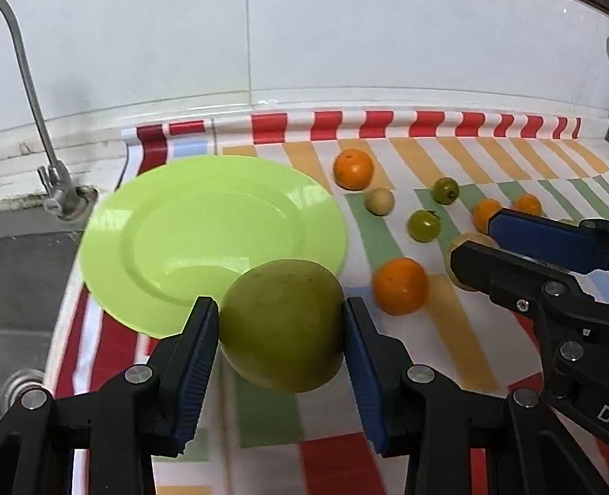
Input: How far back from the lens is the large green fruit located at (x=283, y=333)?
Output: 10.9 cm
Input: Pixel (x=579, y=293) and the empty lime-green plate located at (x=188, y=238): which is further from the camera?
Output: the empty lime-green plate located at (x=188, y=238)
